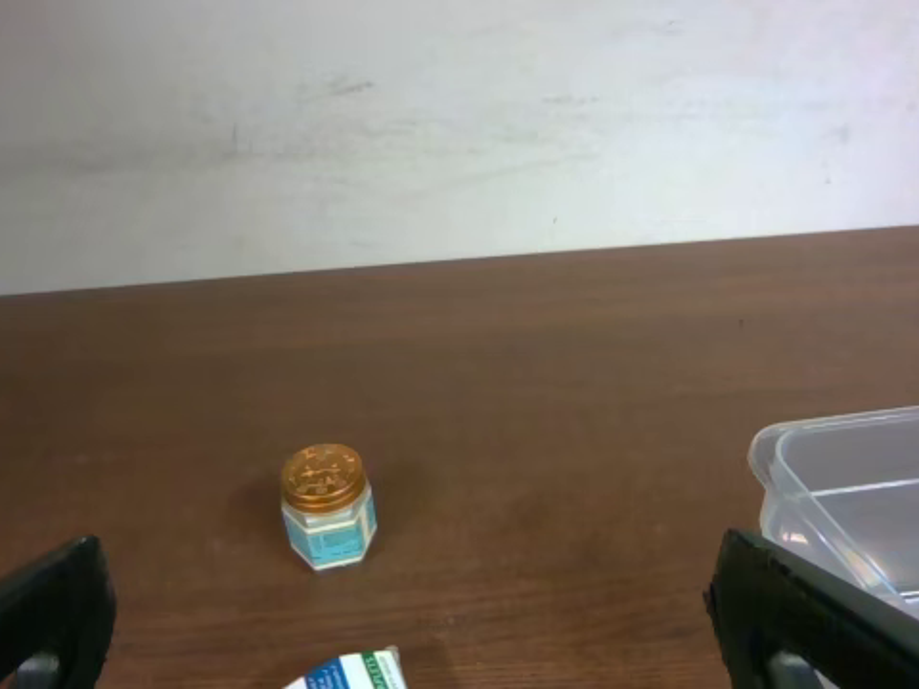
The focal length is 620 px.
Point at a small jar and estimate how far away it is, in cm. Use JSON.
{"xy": [328, 494], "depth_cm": 28.0}
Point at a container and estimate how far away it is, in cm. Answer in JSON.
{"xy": [895, 485], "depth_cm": 22.5}
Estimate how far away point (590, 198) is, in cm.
59.7
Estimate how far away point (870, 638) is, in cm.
6.4
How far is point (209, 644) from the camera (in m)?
0.274
